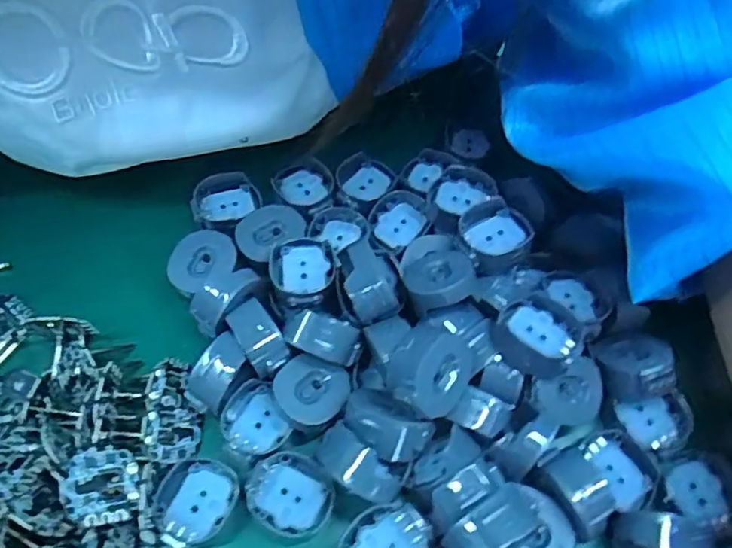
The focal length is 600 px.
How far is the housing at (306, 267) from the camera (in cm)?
23.5
